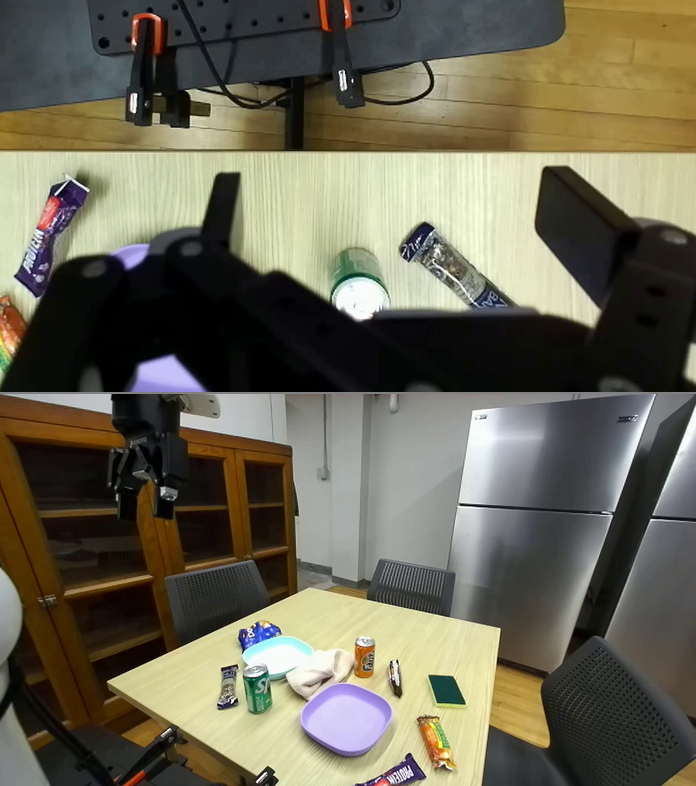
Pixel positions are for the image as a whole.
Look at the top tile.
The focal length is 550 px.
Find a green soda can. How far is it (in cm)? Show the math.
Position in the image: (357, 267)
Opposite edges: (330, 292), (381, 275)
Size in the image = sqrt((381 - 330)^2 + (292 - 275)^2) = 54 px
Real size ≈ 5.3 cm
Depth = focal length * real size / size in the image = 550 * 5.3 / 54 = 54.0 cm
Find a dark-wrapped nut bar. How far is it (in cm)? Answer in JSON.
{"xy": [454, 267], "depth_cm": 57.8}
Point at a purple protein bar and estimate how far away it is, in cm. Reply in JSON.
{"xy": [51, 235], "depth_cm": 61.1}
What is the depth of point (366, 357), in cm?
7.6
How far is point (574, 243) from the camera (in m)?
0.137
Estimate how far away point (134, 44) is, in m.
0.527
